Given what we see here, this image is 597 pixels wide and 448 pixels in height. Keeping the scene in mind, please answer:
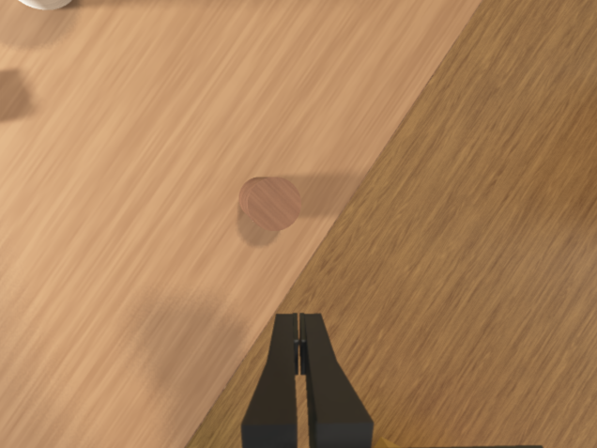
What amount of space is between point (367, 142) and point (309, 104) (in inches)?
2.64

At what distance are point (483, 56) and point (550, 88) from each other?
12.32 inches

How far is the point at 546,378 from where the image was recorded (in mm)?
1593

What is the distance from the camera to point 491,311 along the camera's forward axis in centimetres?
148.7

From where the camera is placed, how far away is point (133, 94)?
31.5 centimetres

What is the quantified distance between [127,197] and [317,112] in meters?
0.186

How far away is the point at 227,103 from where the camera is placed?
0.334 meters

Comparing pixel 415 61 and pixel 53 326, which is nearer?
pixel 53 326

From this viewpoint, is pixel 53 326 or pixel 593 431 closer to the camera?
pixel 53 326

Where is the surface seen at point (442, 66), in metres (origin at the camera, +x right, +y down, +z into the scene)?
(0.500, -0.547, 1.315)

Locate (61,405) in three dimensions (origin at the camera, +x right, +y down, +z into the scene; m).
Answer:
(-0.207, 0.159, 0.332)

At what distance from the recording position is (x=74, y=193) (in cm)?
31.4

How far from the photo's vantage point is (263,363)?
129.3 centimetres

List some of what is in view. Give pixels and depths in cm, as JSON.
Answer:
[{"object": "cylinder", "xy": [270, 202], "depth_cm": 27.2}]

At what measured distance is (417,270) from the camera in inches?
54.67

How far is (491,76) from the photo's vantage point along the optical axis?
4.474 feet

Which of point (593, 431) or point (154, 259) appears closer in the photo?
point (154, 259)

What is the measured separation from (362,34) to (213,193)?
0.203 metres
